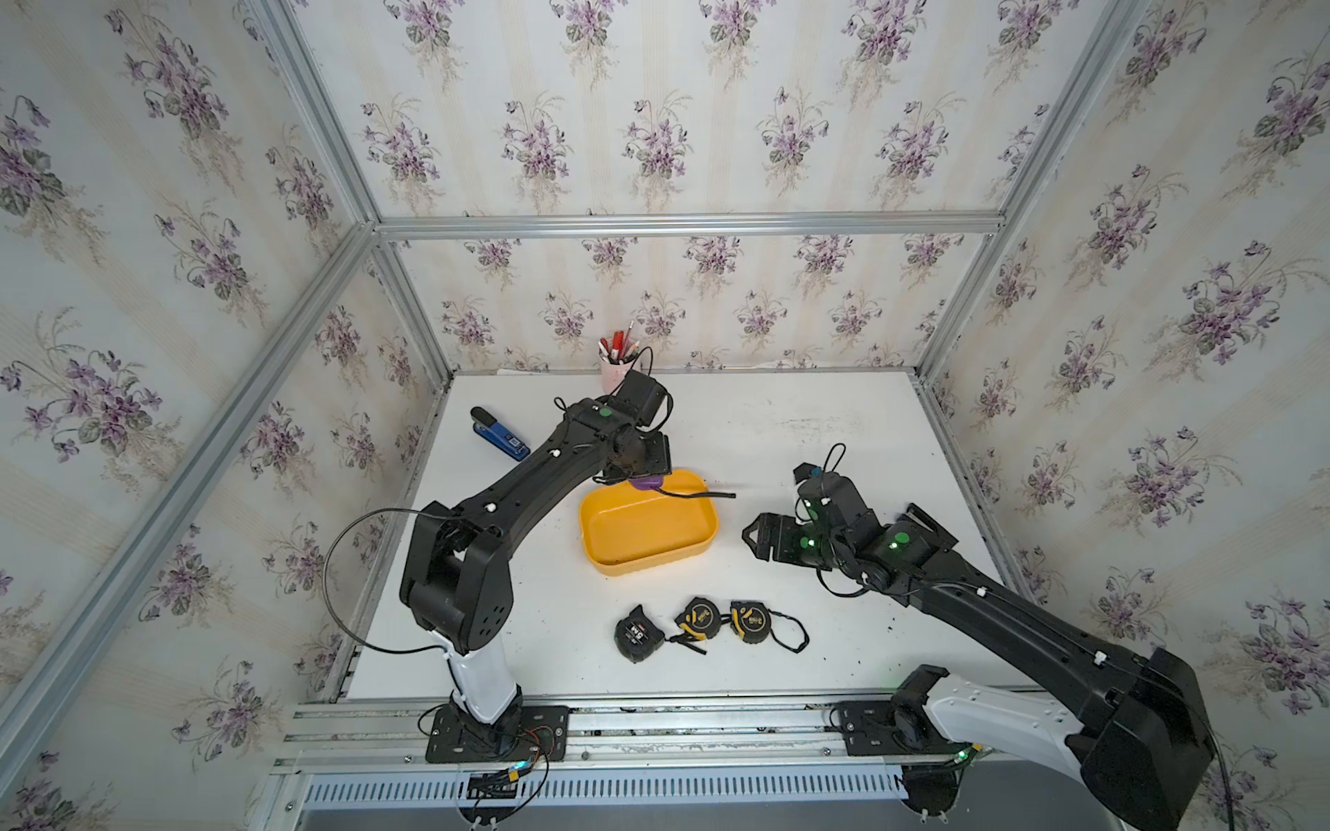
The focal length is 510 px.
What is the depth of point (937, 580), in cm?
52.2
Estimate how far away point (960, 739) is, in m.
0.610
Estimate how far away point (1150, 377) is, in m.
0.716
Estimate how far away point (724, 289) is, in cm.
110.8
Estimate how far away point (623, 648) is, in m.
0.796
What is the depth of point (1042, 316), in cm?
91.5
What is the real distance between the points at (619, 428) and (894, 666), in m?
0.609
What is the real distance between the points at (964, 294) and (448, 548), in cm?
111.0
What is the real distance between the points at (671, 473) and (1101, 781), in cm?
56.6
